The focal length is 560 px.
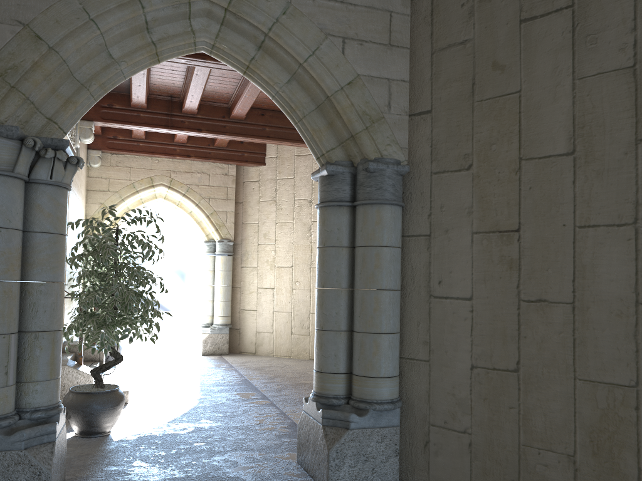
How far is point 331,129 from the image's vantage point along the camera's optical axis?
3081 mm

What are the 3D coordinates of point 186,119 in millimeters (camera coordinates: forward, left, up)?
(6804, 1647, 1796)

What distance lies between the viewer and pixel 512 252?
8.83 feet

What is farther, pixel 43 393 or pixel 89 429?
pixel 89 429

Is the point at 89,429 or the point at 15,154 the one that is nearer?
the point at 15,154

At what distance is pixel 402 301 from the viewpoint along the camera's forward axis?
3.12 metres

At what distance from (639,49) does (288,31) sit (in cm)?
163

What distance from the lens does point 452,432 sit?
2.87m

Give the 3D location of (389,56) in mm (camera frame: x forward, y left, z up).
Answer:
(3040, -376, 1149)

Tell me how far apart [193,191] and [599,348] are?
6924 mm

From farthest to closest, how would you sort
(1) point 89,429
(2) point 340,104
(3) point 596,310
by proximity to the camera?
(1) point 89,429 > (2) point 340,104 > (3) point 596,310

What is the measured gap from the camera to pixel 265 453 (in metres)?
3.52

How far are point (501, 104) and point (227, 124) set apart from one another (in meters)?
4.78

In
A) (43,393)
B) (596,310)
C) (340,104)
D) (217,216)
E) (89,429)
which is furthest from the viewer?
(217,216)

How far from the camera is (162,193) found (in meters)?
8.40

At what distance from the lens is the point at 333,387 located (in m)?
3.04

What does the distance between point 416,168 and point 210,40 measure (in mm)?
1291

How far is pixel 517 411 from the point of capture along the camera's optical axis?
2.64 meters

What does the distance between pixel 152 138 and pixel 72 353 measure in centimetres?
359

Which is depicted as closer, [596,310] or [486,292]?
[596,310]

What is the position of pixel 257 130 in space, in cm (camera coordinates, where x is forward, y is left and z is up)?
(708, 81, 173)

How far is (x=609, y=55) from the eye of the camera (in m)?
2.43

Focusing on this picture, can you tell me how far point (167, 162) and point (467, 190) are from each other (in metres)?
6.33
